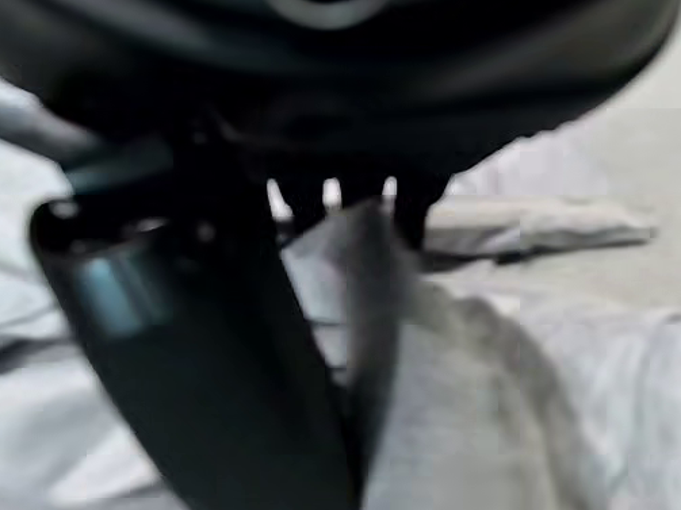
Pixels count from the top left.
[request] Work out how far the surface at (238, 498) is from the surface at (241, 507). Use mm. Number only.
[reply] 3
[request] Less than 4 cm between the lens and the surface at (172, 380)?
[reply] No
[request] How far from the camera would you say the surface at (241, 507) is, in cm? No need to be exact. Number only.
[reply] 7
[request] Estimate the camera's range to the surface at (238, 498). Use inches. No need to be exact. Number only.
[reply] 3
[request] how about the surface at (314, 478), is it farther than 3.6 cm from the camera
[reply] Yes
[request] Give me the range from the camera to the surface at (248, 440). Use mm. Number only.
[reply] 69
